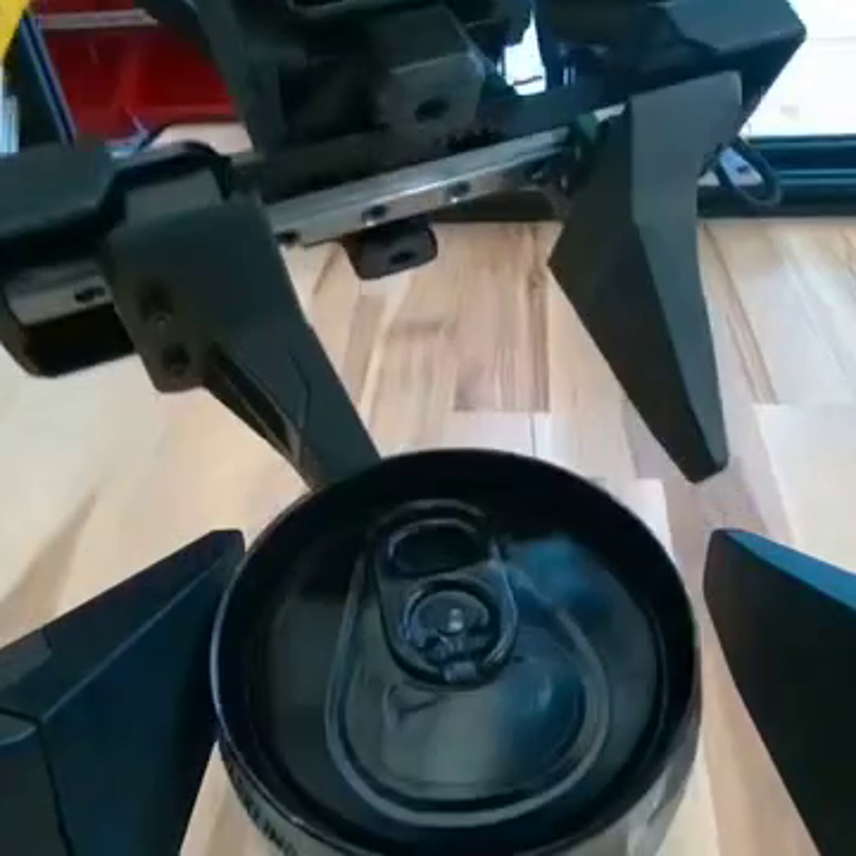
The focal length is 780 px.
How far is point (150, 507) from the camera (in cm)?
32.4
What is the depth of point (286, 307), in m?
0.140
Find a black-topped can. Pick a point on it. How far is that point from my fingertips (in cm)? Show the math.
Where the fingertips would meet: at (490, 562), depth ≈ 10.9 cm
Black-topped can: at (455, 666), depth ≈ 9.7 cm
Forward = object depth − fingertip depth = 9.7 − 10.9 = -1.2 cm
Right of the fingertips ≈ -0.5 cm
Down from the fingertips ≈ 1.1 cm
Total distance = √(forward² + right² + down²) = √((-1.2)² + (-0.5)² + 1.1²) = 1.7 cm
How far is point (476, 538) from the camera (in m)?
0.110
